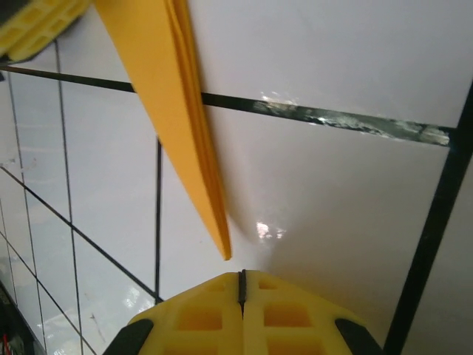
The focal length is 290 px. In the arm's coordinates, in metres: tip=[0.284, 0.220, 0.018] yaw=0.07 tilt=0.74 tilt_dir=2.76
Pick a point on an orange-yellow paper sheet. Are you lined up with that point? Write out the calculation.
Orange-yellow paper sheet: at (150, 31)
Where the gripper would land, going straight down: (260, 276)
Gap right in the picture ≈ -0.042 m
Gap up in the picture ≈ 0.087 m
Picture right, in the arm's axes = (cos(yaw), sin(yaw)) = (cos(0.07), sin(0.07)) = (0.998, 0.070)
Picture up, in the arm's axes = (-sin(yaw), cos(yaw)) = (-0.070, 0.998)
Move = gap right × picture right + gap up × picture up = -0.042 × (0.998, 0.070) + 0.087 × (-0.070, 0.998) = (-0.048, 0.084) m
Target = tip + move = (0.284, 0.220) + (-0.048, 0.084) = (0.236, 0.304) m
Length of the move = √((-0.048)² + 0.084²) = 0.097 m
Lined up (within 0.02 m)? 0.097 ≥ 0.02, so no
